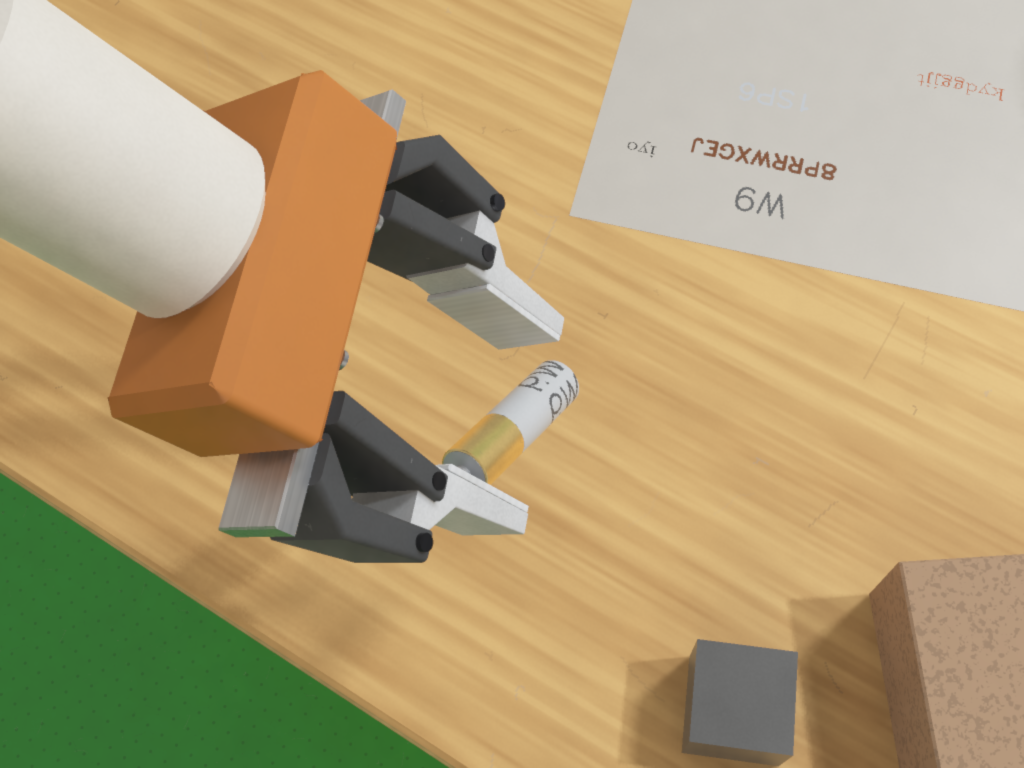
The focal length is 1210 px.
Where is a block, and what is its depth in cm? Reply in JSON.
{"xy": [740, 703], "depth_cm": 37.0}
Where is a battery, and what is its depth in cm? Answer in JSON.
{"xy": [514, 422], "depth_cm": 32.3}
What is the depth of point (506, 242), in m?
0.471
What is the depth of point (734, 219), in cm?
47.0
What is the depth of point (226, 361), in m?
0.235
